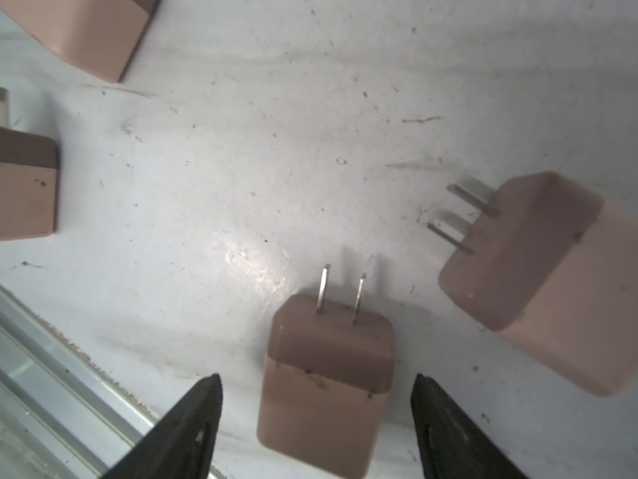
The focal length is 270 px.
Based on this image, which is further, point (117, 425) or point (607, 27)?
point (117, 425)

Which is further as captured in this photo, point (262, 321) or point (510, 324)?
point (262, 321)

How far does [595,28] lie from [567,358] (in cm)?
9.4

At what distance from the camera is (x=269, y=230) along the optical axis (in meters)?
0.110

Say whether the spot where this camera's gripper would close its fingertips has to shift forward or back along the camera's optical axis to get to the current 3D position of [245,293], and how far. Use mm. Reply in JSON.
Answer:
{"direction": "forward", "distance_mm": 20}

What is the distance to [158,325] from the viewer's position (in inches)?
4.94

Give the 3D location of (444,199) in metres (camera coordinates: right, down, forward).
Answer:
(0.045, -0.013, 0.097)

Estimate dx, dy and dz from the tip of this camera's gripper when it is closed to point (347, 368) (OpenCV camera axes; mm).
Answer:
(9, -14, -12)

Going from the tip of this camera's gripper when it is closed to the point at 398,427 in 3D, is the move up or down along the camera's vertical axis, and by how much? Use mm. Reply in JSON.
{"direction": "down", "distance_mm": 20}

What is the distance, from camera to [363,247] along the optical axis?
0.104 m

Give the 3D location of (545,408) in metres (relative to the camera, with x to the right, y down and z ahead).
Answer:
(0.081, 0.056, 0.096)

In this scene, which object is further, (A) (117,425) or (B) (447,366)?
(A) (117,425)

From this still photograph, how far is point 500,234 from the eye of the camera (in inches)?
2.87

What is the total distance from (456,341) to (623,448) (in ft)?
0.203

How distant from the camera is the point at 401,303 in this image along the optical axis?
10.3 cm

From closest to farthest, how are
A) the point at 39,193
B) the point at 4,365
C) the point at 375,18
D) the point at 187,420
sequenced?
1. the point at 187,420
2. the point at 375,18
3. the point at 39,193
4. the point at 4,365

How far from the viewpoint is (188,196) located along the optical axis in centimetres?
11.6

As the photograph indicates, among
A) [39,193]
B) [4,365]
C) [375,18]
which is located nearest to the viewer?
[375,18]

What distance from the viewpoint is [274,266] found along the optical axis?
11.1 centimetres

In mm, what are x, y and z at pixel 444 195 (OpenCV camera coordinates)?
(45, -15, 97)

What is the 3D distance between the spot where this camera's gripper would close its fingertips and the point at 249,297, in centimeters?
4.5

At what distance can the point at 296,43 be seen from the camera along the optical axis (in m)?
0.102

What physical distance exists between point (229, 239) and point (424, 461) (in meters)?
0.102

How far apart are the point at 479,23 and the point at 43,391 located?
0.257 metres

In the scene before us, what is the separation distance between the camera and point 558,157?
8.9 cm

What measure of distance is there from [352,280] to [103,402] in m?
0.143

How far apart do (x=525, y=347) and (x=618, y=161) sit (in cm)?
6.5
